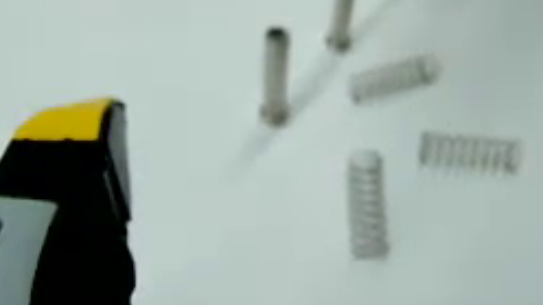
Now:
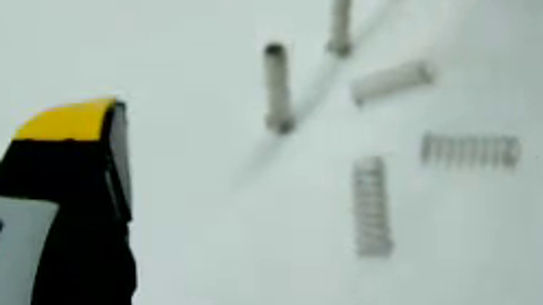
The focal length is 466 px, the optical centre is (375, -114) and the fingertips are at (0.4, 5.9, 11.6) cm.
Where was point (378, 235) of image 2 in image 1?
[374, 236]
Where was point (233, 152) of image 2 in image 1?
[228, 142]
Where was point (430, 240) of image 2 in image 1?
[426, 241]
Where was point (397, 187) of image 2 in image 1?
[394, 186]
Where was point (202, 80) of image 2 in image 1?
[197, 66]
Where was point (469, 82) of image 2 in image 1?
[468, 84]
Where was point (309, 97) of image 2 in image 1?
[305, 90]
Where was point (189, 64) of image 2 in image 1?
[184, 50]
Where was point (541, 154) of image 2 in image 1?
[540, 160]
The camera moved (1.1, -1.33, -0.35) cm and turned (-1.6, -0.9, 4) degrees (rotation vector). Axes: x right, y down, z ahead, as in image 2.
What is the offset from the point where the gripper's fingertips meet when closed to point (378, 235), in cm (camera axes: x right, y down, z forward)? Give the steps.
Same point in image 1: (374, 236)
Lens distortion: too large to triangulate
Estimated depth ≈ 17.0 cm
Right of the camera ≈ 0.1 cm
Down from the camera ≈ 16.0 cm
Offset = (right, down, depth) - fingertips = (0.1, 16.0, 17.0) - (0.4, 5.9, 11.6) = (-0.3, 10.1, 5.4) cm
Between the fingers? no
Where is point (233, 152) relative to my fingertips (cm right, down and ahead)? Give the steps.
Same point in image 1: (228, 142)
Lens distortion: too large to triangulate
Estimated depth ≈ 20.5 cm
Right of the camera ≈ -7.4 cm
Down from the camera ≈ 13.8 cm
Offset = (right, down, depth) - fingertips = (-7.4, 13.8, 20.5) - (0.4, 5.9, 11.6) = (-7.8, 7.9, 8.9) cm
Between the fingers? no
